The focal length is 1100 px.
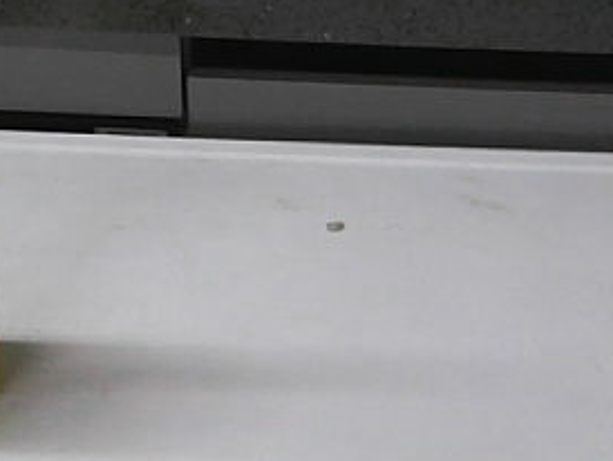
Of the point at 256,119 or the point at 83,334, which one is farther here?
the point at 256,119

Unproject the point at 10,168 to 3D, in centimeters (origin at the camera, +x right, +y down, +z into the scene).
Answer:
(-14.7, -3.0, 55.3)

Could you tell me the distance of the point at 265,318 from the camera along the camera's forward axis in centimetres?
44.0

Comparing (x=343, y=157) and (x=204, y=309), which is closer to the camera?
(x=204, y=309)

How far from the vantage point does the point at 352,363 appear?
0.414m

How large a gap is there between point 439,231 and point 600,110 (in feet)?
0.442

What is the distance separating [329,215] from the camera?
51.7 centimetres

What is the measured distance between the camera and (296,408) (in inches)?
15.34

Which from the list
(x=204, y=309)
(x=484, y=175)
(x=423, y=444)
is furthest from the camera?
(x=484, y=175)

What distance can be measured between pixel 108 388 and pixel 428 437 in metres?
0.117

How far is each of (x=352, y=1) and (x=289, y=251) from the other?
13.6 centimetres

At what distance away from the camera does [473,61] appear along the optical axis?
1.900 feet

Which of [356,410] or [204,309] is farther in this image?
[204,309]

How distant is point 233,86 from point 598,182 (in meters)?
0.194

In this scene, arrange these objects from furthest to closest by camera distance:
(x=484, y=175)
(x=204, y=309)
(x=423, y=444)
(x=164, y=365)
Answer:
(x=484, y=175) > (x=204, y=309) > (x=164, y=365) > (x=423, y=444)

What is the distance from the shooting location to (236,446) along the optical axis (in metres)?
0.370

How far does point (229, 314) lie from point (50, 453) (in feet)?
0.342

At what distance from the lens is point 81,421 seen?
1.245 feet

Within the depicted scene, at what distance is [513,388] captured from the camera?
40.2cm

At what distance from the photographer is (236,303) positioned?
450 mm

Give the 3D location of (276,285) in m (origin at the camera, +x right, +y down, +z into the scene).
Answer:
(-0.013, 0.023, 0.463)

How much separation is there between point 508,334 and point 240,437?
12.2 centimetres

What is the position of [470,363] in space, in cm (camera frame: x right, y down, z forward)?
(6.2, 5.1, 41.5)
